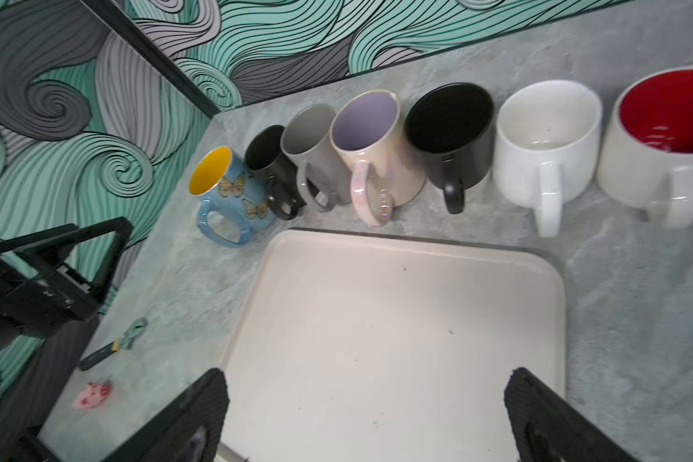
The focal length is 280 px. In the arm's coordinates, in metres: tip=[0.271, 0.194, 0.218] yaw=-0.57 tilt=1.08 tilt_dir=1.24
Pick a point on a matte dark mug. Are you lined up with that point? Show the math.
Matte dark mug: pixel (452, 117)
Spot straight below the gripper: (456, 406)
Offset right in the image ≈ 0.050 m
Offset up in the image ≈ 0.263 m
Image right, in the arm's axes = (cos(yaw), sin(yaw)) = (cos(-0.57), sin(-0.57)) = (0.842, -0.540)
Image up, in the arm's axes = (-sin(yaw), cos(yaw)) = (0.540, 0.842)
Move = offset right * image right + offset up * image up = 0.050 * (0.842, -0.540) + 0.263 * (0.540, 0.842) = (0.184, 0.194) m
Goal = tip + move = (0.271, 0.194) + (0.184, 0.194) = (0.455, 0.388) m
Distance to move = sqrt(0.184^2 + 0.194^2) = 0.267 m
Lined up (within 0.02 m)? 0.267 >= 0.02, so no
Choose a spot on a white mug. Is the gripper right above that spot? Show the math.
White mug: pixel (550, 117)
Spot straight below the gripper: (456, 406)
Offset right in the image ≈ 0.140 m
Offset up in the image ≈ 0.235 m
Image right, in the arm's axes = (cos(yaw), sin(yaw)) = (cos(-0.57), sin(-0.57)) = (0.842, -0.540)
Image up, in the arm's axes = (-sin(yaw), cos(yaw)) = (0.540, 0.842)
Move = offset right * image right + offset up * image up = 0.140 * (0.842, -0.540) + 0.235 * (0.540, 0.842) = (0.245, 0.122) m
Goal = tip + move = (0.271, 0.194) + (0.245, 0.122) = (0.516, 0.316) m
Distance to move = sqrt(0.245^2 + 0.122^2) = 0.274 m
Lined up (within 0.02 m)? 0.274 >= 0.02, so no
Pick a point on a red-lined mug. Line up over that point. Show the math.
Red-lined mug: pixel (681, 129)
Spot straight below the gripper: (456, 406)
Offset right in the image ≈ 0.234 m
Offset up in the image ≈ 0.196 m
Image right, in the arm's axes = (cos(yaw), sin(yaw)) = (cos(-0.57), sin(-0.57)) = (0.842, -0.540)
Image up, in the arm's axes = (-sin(yaw), cos(yaw)) = (0.540, 0.842)
Move = offset right * image right + offset up * image up = 0.234 * (0.842, -0.540) + 0.196 * (0.540, 0.842) = (0.303, 0.039) m
Goal = tip + move = (0.271, 0.194) + (0.303, 0.039) = (0.574, 0.233) m
Distance to move = sqrt(0.303^2 + 0.039^2) = 0.305 m
Lined up before the move (within 0.02 m)? 0.305 >= 0.02, so no
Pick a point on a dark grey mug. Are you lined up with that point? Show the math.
Dark grey mug: pixel (315, 159)
Spot straight below the gripper: (456, 406)
Offset right in the image ≈ -0.116 m
Offset up in the image ≈ 0.246 m
Image right, in the arm's axes = (cos(yaw), sin(yaw)) = (cos(-0.57), sin(-0.57)) = (0.842, -0.540)
Image up, in the arm's axes = (-sin(yaw), cos(yaw)) = (0.540, 0.842)
Move = offset right * image right + offset up * image up = -0.116 * (0.842, -0.540) + 0.246 * (0.540, 0.842) = (0.035, 0.270) m
Goal = tip + move = (0.271, 0.194) + (0.035, 0.270) = (0.306, 0.464) m
Distance to move = sqrt(0.035^2 + 0.270^2) = 0.272 m
Lined up (within 0.02 m)? 0.272 >= 0.02, so no
